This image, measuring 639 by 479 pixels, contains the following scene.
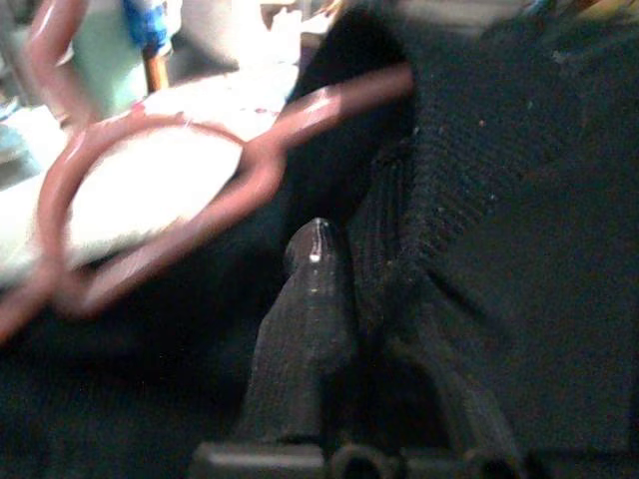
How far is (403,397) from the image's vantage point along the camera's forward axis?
6.2 centimetres

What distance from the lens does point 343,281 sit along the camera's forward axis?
0.064 metres

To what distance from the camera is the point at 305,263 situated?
0.215 ft

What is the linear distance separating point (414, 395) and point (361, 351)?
10mm

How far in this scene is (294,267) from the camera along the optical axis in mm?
67

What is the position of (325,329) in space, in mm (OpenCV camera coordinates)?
(1, 14, 61)

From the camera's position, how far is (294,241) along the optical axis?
0.074 m

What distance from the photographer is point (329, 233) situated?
7.1cm

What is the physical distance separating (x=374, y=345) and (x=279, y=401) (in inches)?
0.75

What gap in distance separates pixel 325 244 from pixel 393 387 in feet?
0.083

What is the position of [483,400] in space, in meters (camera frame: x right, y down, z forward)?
(0.022, 0.023, 0.055)

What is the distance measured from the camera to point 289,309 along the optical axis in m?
0.062

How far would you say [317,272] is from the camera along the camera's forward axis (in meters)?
0.064

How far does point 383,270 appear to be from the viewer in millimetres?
67

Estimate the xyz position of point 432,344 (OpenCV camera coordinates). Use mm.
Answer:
(17, 16, 60)

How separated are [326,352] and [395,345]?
1.1 centimetres
